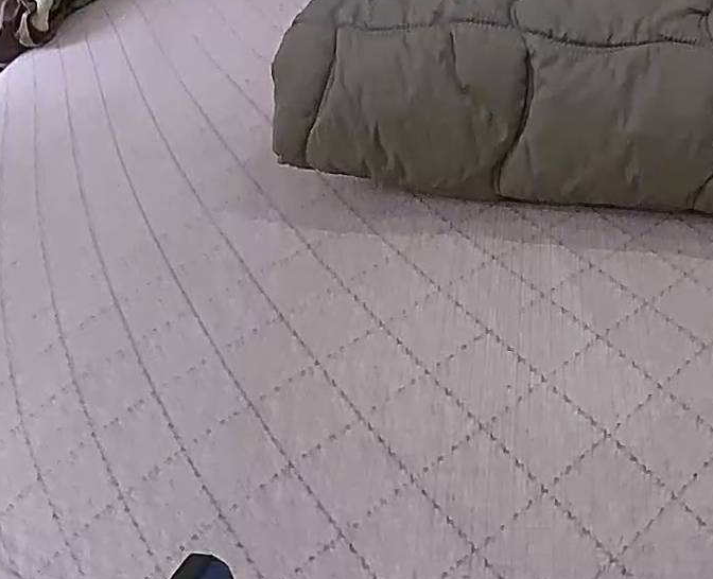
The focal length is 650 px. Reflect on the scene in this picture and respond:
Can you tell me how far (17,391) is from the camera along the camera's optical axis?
0.301 m

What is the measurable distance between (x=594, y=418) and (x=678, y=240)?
12.0cm

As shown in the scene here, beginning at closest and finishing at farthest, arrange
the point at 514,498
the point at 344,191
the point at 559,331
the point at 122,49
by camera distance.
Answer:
the point at 514,498 → the point at 559,331 → the point at 344,191 → the point at 122,49

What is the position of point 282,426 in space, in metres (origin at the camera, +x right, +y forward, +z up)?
(-0.030, 0.257, -0.054)

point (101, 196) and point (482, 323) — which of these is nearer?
point (482, 323)

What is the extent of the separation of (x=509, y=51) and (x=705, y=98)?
0.092 metres

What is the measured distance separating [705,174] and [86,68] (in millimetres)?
598

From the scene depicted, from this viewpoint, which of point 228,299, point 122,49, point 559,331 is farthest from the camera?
point 122,49

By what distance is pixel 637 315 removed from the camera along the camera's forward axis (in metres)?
0.265

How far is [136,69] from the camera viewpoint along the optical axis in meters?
0.584

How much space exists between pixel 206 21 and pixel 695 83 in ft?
1.714

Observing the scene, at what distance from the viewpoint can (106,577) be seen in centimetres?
22.3

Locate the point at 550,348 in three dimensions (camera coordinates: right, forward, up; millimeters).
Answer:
(79, 260, -24)

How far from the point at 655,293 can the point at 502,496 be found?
123 mm

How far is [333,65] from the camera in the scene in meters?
0.314

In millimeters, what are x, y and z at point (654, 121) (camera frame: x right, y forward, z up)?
(130, 267, 80)

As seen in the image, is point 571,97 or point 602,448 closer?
point 602,448

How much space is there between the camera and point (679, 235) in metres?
0.297

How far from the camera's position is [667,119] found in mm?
264

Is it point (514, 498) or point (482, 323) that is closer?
point (514, 498)

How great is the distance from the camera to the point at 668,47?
0.265 m

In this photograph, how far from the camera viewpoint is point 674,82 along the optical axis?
26.1cm

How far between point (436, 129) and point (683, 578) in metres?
0.221
